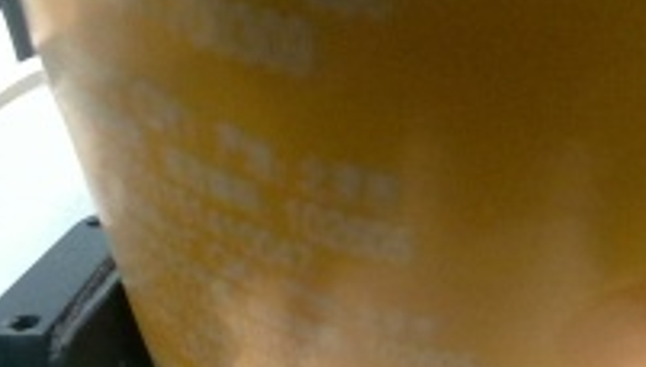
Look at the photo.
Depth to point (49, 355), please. 7.4cm.
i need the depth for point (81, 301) 8.2cm.
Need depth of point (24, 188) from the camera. 16.4cm.
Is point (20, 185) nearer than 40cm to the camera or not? Yes.
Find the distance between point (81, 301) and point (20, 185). 9.1cm.
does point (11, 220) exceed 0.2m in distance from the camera No.
